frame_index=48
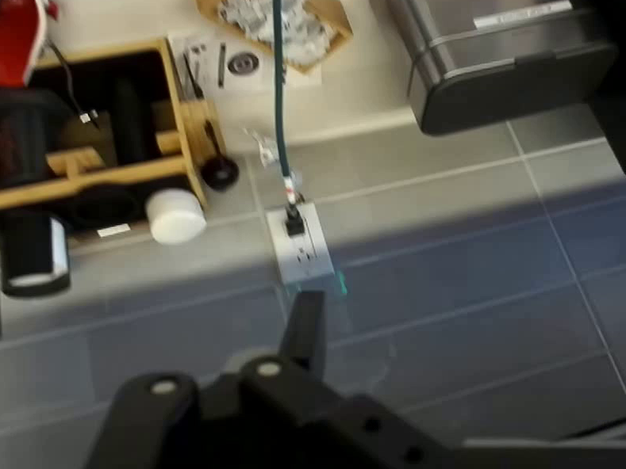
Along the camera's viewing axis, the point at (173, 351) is 73.5 centimetres out.
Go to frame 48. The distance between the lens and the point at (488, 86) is 65.6 centimetres.
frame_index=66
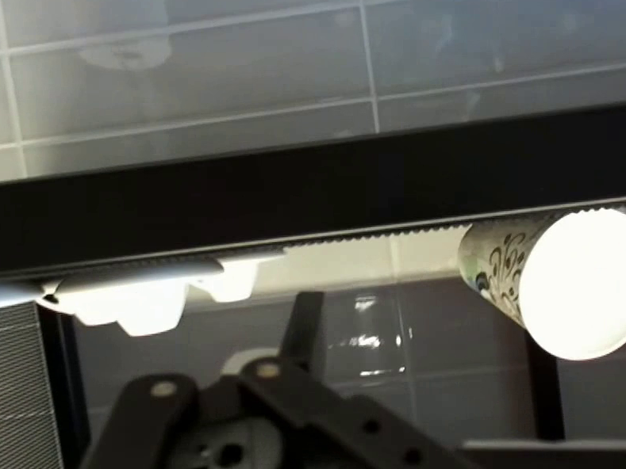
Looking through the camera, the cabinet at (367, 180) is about 28.4 centimetres away.
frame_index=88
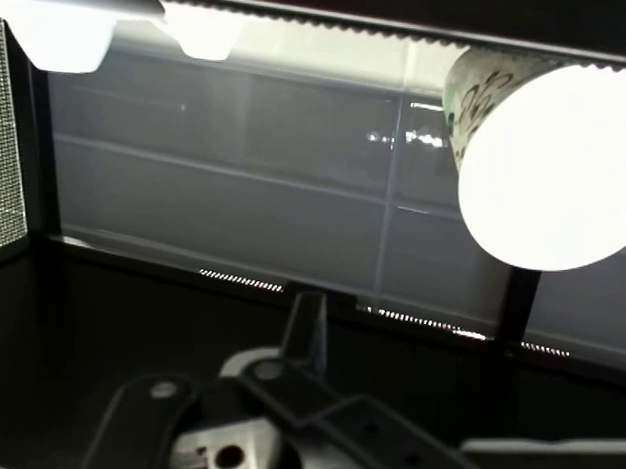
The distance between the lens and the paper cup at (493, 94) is 23.4 centimetres.
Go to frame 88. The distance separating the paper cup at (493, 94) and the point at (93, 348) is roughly 42.0 centimetres.
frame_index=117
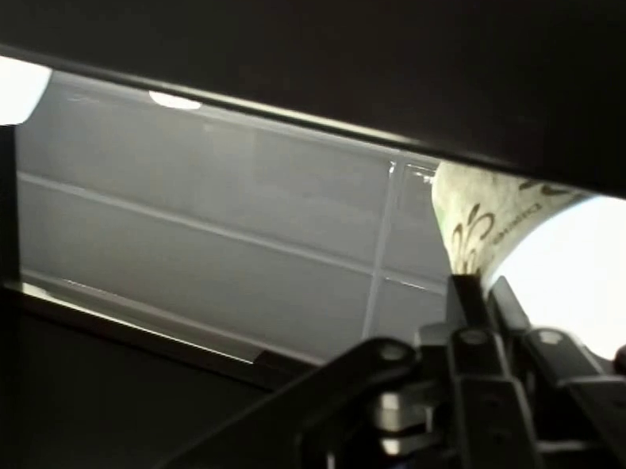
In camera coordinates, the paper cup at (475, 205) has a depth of 18.6 centimetres.
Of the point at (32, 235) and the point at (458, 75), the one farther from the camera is the point at (32, 235).
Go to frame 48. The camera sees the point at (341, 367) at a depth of 72.9 centimetres.
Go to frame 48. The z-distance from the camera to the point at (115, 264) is 78.1 centimetres.
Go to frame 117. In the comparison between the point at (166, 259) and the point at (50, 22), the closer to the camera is the point at (50, 22).
